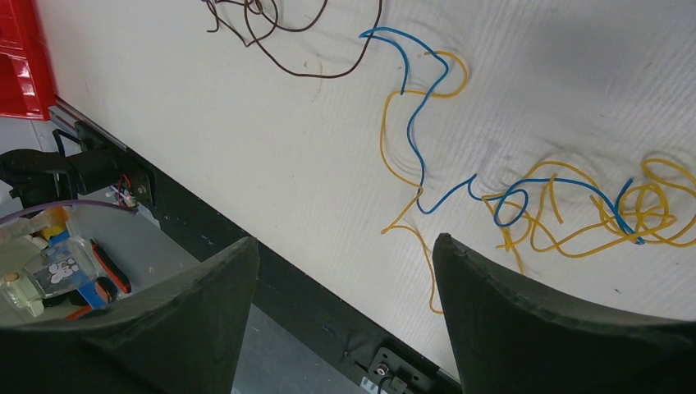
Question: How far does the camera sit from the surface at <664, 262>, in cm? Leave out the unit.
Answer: 21.6

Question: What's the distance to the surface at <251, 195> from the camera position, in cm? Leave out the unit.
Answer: 41.7

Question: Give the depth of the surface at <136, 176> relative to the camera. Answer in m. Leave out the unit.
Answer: 0.550

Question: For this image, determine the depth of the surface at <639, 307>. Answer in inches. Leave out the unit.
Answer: 9.3

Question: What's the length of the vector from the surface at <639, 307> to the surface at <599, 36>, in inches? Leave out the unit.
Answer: 7.0

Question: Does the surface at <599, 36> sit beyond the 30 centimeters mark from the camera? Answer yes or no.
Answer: no

